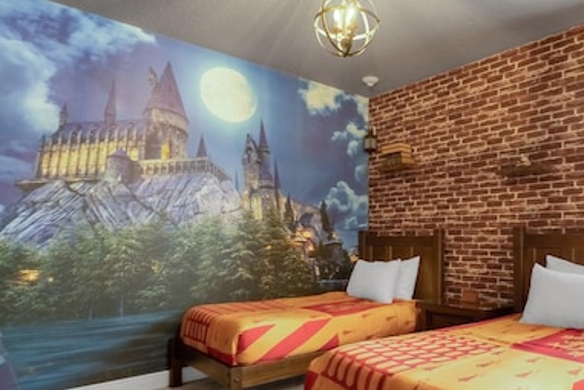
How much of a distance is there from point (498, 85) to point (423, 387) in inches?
128

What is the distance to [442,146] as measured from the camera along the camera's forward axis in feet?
14.7

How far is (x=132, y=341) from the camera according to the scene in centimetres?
379

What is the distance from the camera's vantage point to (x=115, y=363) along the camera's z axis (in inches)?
146

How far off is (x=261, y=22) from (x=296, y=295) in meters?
2.61

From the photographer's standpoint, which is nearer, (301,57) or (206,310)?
(206,310)

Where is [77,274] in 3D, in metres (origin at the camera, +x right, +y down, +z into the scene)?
(-1.61, 0.63, 3.67)

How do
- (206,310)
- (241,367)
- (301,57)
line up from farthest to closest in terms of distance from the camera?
(301,57), (206,310), (241,367)

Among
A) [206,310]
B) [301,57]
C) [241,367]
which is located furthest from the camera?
[301,57]

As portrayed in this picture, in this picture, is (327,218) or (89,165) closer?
(89,165)

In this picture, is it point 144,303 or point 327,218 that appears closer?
point 144,303

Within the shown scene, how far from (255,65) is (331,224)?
183 cm

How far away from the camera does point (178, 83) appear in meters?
4.25

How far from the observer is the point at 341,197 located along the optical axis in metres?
5.12

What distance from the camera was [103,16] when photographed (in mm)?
3960

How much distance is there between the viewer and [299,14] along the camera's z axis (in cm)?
359

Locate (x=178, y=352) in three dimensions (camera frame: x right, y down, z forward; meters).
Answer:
(-0.94, 1.35, 3.83)

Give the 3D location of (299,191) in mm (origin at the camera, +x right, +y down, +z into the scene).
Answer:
(110, -26, 4819)

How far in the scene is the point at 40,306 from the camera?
3533 mm

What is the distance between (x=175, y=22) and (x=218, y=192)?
4.71 ft

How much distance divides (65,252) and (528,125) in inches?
154

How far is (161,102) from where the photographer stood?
4.17 metres

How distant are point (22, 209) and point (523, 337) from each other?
11.6ft
